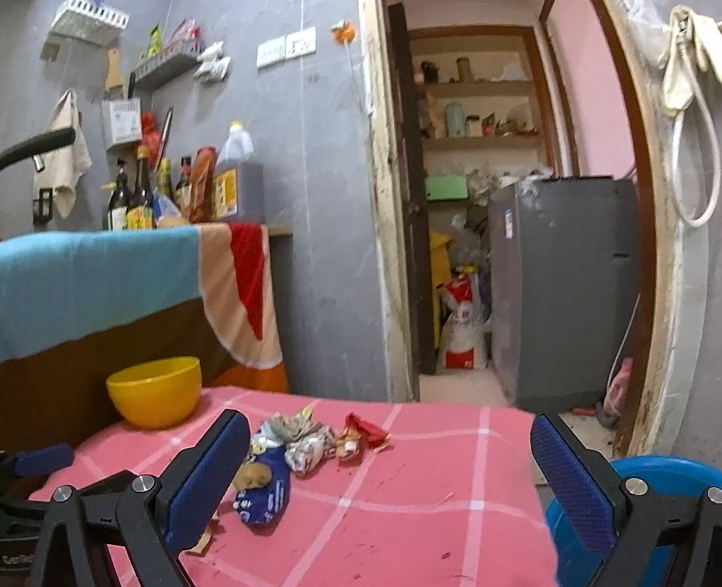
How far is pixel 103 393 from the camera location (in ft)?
1.03

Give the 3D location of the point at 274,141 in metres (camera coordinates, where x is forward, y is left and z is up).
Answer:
(0.722, 0.208, 0.361)

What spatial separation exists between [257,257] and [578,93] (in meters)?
1.62

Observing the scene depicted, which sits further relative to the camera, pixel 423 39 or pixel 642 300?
pixel 423 39

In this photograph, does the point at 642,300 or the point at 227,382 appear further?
the point at 642,300

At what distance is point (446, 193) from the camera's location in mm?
1638

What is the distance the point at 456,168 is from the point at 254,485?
1.88 m

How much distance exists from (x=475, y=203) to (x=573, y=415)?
3.583 feet

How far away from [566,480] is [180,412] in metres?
0.38

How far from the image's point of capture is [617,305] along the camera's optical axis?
0.88 m

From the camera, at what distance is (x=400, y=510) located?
202 millimetres

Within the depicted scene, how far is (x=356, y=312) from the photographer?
2.444 ft

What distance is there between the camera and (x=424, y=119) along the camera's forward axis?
67.32 inches

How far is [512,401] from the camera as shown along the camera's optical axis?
1.08 metres

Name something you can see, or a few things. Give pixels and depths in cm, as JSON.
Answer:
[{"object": "oil jug", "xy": [236, 176], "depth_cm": 58.4}]

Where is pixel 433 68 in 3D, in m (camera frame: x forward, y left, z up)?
(1.654, -0.404, 1.356)

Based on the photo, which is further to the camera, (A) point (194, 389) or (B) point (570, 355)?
(B) point (570, 355)

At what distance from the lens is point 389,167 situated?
68.3cm
